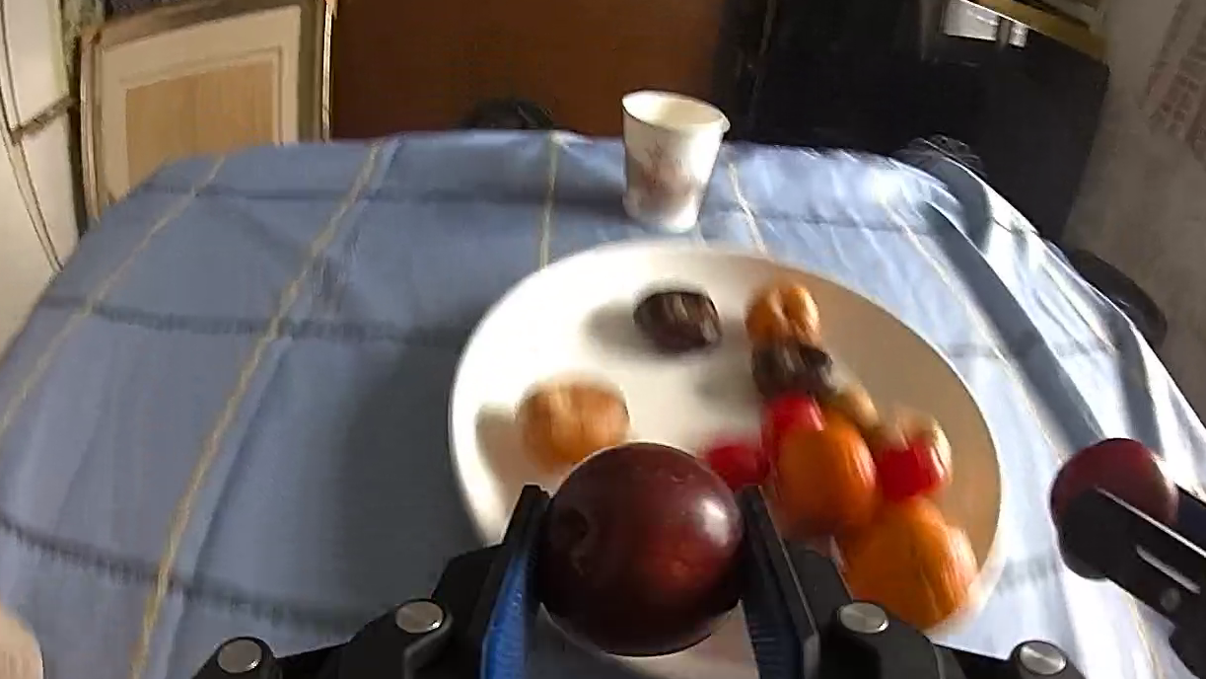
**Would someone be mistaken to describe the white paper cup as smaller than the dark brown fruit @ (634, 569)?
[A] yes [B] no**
[A]

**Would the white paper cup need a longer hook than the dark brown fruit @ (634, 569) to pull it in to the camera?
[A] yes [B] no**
[A]

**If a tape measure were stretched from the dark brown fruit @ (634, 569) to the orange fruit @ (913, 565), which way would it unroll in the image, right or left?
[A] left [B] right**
[B]

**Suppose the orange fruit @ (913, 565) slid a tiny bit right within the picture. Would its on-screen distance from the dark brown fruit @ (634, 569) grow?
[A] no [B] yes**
[B]

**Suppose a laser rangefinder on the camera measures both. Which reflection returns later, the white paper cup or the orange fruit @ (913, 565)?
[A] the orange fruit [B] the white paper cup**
[B]

